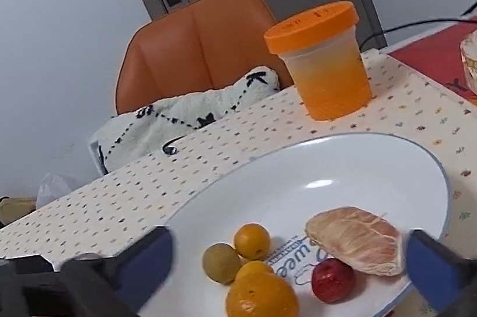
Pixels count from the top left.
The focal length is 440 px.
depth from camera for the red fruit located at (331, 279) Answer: That's 219 millimeters.
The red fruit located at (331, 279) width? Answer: That'd be about 23 millimeters.
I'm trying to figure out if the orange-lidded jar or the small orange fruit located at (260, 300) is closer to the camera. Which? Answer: The closer one is the small orange fruit.
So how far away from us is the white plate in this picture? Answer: Around 285 millimeters.
